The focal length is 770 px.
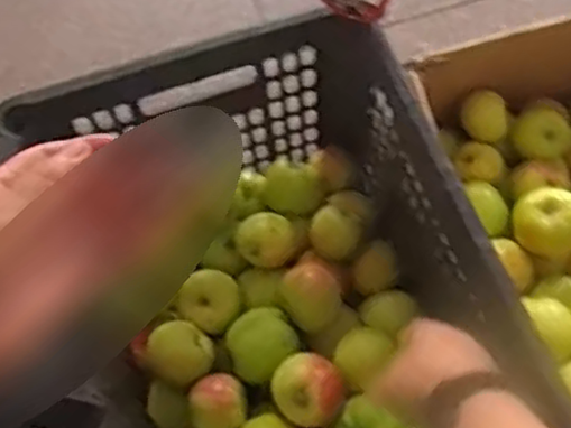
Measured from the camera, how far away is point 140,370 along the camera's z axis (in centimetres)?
83.8

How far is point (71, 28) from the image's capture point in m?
1.082

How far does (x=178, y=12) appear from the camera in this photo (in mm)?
1074

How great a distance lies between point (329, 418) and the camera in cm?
73.7

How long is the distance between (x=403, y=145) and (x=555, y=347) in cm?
24.3

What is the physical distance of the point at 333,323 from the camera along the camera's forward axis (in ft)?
2.644

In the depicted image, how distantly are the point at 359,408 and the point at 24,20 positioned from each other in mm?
713

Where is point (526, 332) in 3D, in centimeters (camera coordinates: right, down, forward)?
(18.5, 9.1, 58.2)

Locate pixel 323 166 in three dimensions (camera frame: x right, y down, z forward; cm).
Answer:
(4.6, -5.6, 90.5)

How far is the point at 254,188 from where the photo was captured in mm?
870

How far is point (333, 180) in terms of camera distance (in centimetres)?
91.9

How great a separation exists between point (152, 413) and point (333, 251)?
0.239 metres

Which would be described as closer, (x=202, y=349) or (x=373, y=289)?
(x=202, y=349)

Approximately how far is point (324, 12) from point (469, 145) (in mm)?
255

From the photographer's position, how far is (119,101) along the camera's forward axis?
2.347 ft

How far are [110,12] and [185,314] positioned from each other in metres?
0.501

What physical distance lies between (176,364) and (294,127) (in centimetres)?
28.1

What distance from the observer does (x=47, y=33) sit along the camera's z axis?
1070 millimetres

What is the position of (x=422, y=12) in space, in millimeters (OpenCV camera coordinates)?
(193, -284, 1051)
